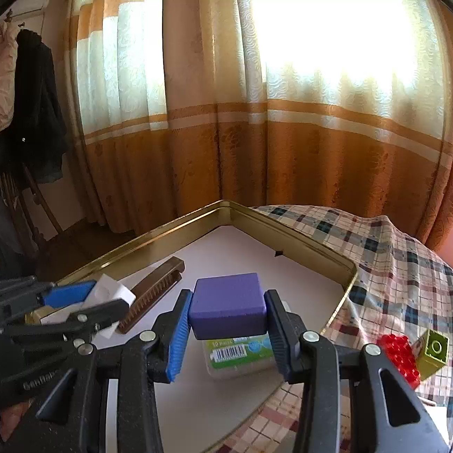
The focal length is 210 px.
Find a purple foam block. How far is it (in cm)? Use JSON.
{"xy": [227, 307], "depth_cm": 10.2}
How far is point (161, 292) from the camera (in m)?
0.208
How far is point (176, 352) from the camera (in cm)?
7.6
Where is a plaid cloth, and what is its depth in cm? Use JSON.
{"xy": [405, 291], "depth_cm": 19.5}
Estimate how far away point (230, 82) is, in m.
0.528
